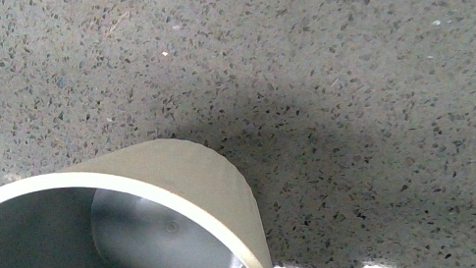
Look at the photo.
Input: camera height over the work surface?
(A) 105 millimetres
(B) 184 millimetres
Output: (B) 184 millimetres
